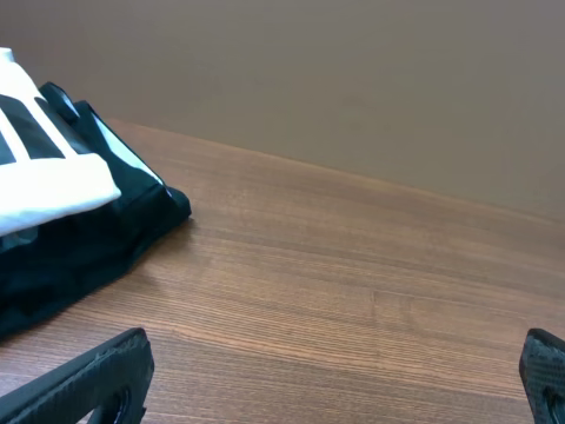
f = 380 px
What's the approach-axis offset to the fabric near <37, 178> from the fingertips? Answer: 159mm.
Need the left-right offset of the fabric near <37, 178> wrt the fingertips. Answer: Left 196mm.
